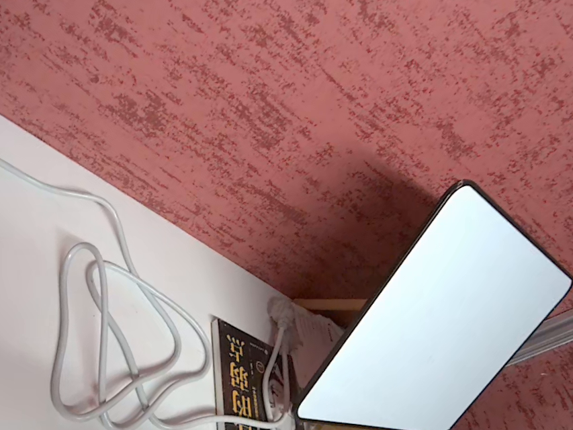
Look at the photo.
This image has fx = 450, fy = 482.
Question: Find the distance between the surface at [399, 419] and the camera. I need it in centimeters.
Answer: about 68.4 centimeters

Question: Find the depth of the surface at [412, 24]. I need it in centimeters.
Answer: about 53.0 centimeters

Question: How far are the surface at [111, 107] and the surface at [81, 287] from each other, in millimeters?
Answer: about 205 millimeters

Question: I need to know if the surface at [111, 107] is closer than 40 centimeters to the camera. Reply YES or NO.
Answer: NO

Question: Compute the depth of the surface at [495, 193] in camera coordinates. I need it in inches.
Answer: about 27.6 inches

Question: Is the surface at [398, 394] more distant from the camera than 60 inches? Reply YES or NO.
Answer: NO

